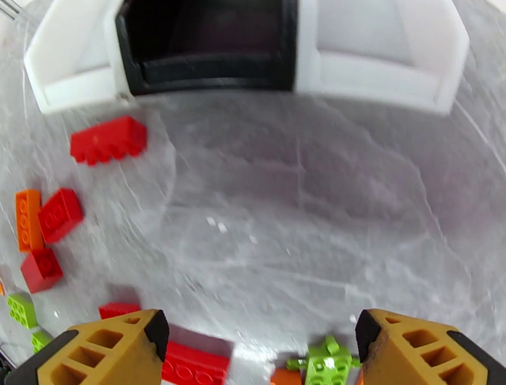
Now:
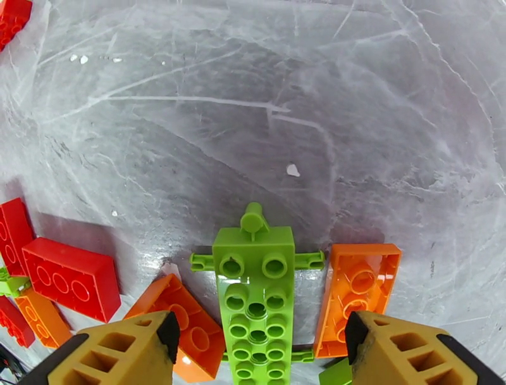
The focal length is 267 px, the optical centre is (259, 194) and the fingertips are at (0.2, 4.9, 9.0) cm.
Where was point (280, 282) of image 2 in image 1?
[341, 374]
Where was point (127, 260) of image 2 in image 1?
[239, 361]
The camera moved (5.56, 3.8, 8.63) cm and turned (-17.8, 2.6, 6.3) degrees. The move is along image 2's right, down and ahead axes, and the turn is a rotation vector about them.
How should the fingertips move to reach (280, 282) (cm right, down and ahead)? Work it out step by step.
In image 1: (341, 374)
Lens distortion: too large to triangulate
Depth by eye ≈ 9.8 cm
Right of the camera ≈ 0.8 cm
Down from the camera ≈ 3.4 cm
Offset = (right, down, depth) − fingertips = (0.8, 3.4, 9.8) − (0.2, 4.9, 9.0) = (0.6, -1.5, 0.8) cm
Between the fingers? maybe
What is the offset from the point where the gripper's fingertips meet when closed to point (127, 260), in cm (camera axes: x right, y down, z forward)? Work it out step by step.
In image 1: (239, 361)
Lens distortion: too large to triangulate
Depth by eye ≈ 12.4 cm
Right of the camera ≈ -7.0 cm
Down from the camera ≈ 3.5 cm
Offset = (right, down, depth) − fingertips = (-7.0, 3.5, 12.4) − (0.2, 4.9, 9.0) = (-7.2, -1.4, 3.4) cm
Between the fingers? no
